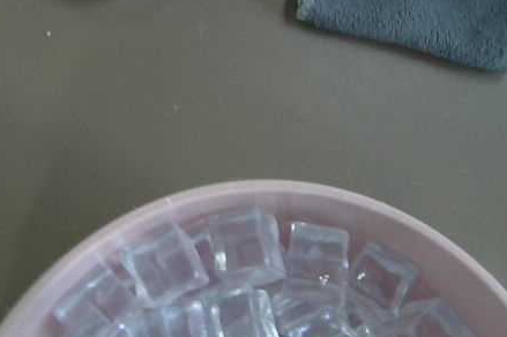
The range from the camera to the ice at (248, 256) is 0.193 m.
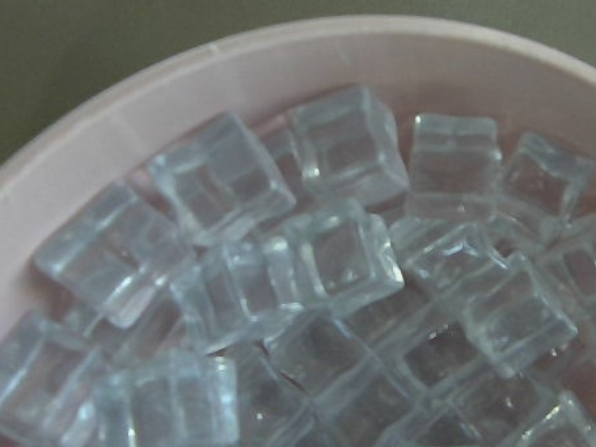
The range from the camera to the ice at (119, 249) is 0.135 m.
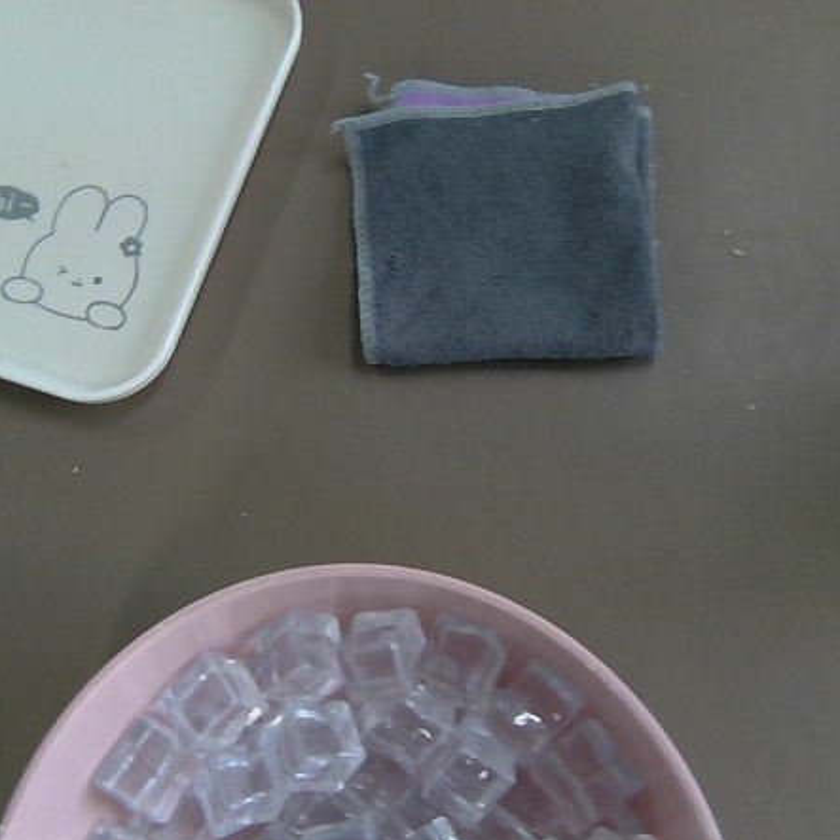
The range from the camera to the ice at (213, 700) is 0.275 m.
